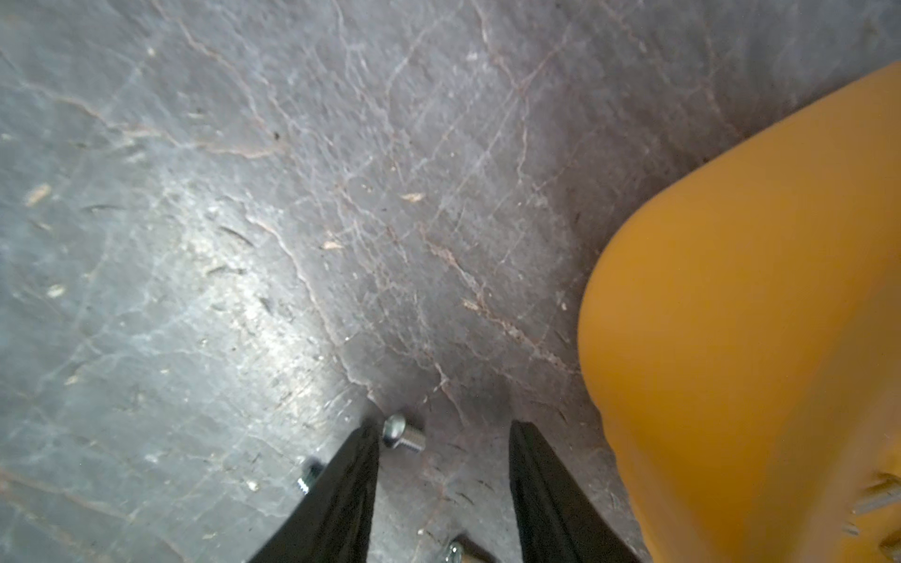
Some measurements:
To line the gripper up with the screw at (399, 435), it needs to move 0.015 meters left.
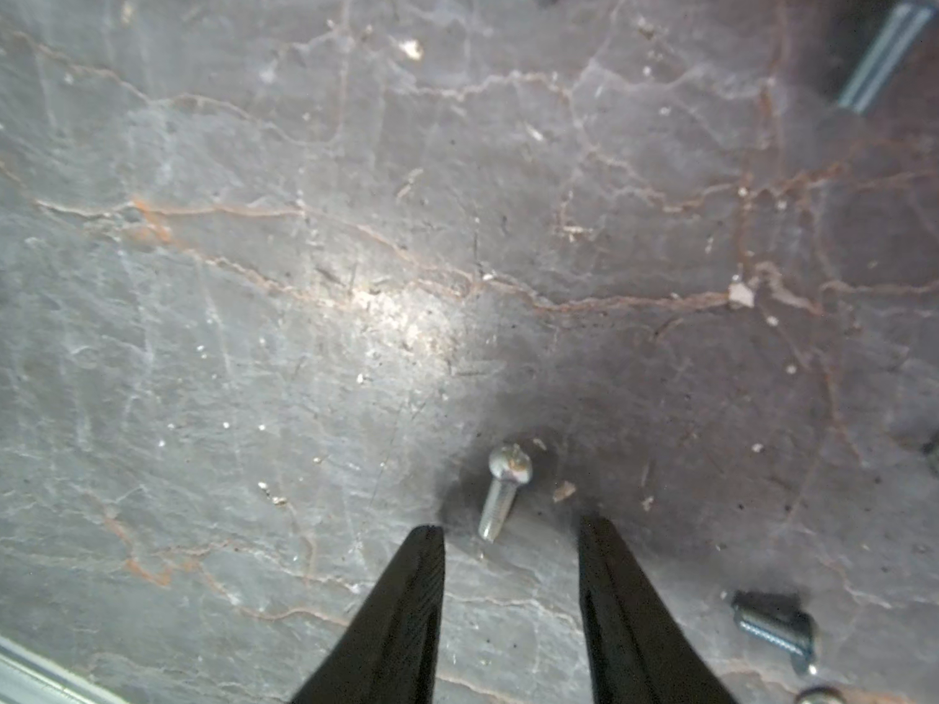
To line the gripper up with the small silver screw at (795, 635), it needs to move 0.062 meters right.
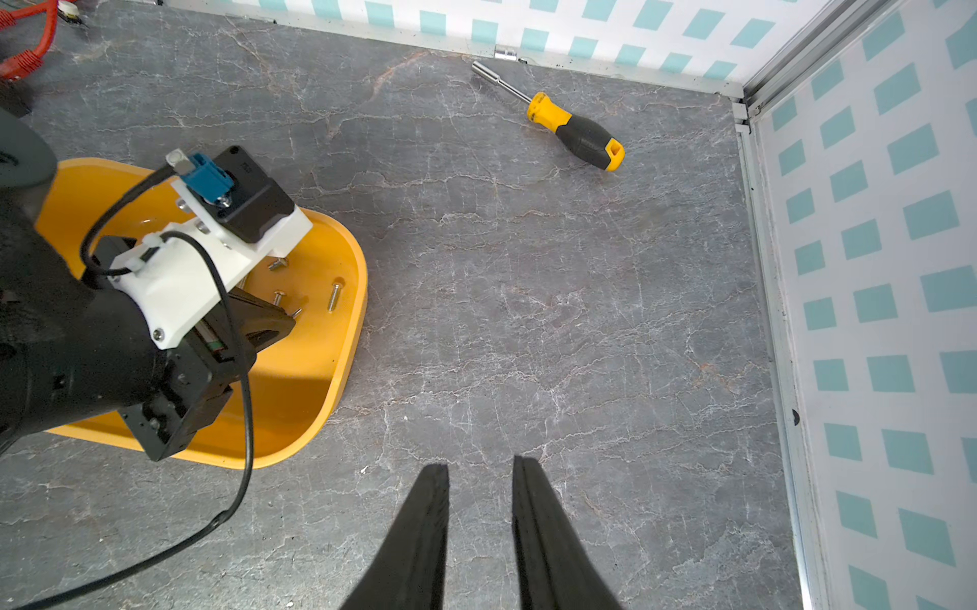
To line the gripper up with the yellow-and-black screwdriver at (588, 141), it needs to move 0.106 meters right.
